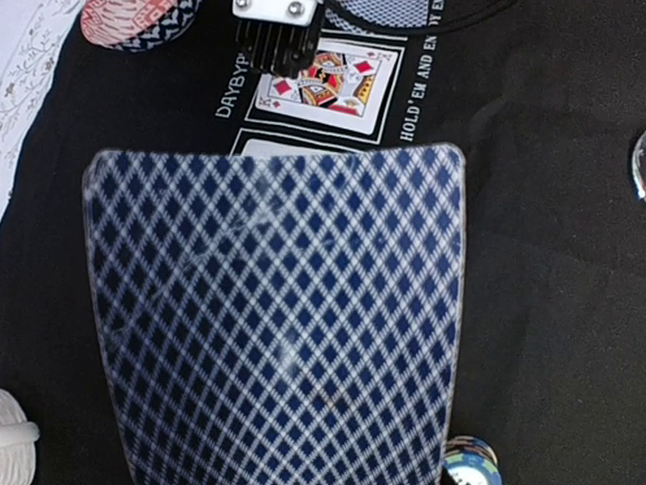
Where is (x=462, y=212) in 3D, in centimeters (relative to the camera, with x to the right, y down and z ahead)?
(1.9, -0.4, 6.0)

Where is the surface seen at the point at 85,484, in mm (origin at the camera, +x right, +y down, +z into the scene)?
(-186, 196, 283)

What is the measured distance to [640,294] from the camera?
203 mm

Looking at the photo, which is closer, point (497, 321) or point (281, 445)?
point (281, 445)

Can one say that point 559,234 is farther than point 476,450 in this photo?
Yes

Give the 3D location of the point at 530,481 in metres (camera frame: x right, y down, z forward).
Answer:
(0.117, 0.133, 0.204)

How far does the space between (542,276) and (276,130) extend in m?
0.186

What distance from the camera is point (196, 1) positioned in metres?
0.287

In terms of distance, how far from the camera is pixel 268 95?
0.936 feet

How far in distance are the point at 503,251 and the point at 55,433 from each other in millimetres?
361

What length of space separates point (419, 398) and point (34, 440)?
1.165 feet

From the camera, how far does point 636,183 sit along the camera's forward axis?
0.211 m

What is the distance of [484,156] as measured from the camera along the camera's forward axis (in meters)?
0.242

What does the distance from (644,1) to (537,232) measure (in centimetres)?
19.1

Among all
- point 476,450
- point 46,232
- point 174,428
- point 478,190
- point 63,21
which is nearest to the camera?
point 174,428

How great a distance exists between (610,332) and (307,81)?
23.9cm

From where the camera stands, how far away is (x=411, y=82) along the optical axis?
263mm

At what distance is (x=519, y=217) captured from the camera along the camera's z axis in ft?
0.757

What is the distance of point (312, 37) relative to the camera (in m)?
0.181

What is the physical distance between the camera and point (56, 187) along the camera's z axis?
1.107 feet

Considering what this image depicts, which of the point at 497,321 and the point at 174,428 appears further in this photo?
the point at 497,321

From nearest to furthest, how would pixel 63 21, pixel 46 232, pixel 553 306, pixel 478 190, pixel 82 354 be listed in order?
pixel 553 306, pixel 478 190, pixel 82 354, pixel 46 232, pixel 63 21

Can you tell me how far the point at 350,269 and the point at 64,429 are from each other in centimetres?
35.1
